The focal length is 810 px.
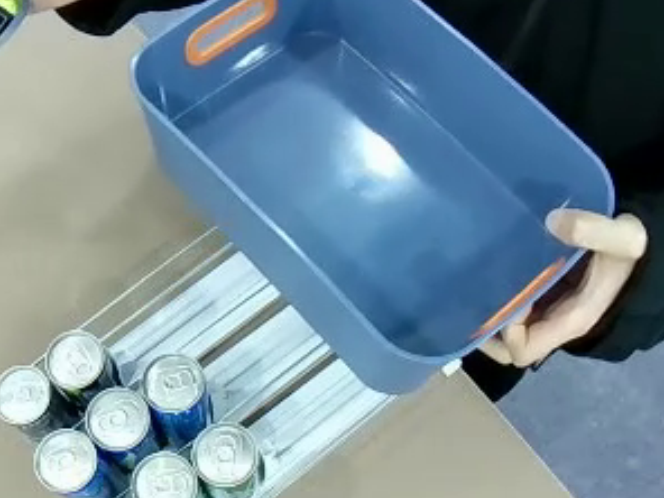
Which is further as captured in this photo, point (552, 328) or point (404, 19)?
point (404, 19)

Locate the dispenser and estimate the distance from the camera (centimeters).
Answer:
(245, 315), 79.9 centimeters

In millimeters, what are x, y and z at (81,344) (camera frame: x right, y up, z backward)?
(-210, -79, -653)

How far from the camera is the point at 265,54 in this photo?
0.604 meters

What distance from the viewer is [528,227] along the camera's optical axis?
0.573m

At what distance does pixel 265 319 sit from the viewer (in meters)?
0.799

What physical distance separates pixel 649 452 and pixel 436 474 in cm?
115.8

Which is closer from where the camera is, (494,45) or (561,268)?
(561,268)

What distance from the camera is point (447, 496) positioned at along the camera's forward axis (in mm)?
738

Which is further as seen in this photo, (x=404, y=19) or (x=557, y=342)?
(x=404, y=19)

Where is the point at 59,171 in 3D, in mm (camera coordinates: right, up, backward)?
(-302, 91, -866)

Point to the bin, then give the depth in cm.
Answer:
[369,167], 58.9 cm

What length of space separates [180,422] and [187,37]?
304mm

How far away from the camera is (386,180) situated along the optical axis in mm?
586

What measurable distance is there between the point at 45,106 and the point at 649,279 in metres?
0.697

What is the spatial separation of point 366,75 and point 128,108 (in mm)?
389

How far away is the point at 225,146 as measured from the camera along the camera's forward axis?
23.16 inches

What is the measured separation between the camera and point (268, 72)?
60.9 cm

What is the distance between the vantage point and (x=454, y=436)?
765mm
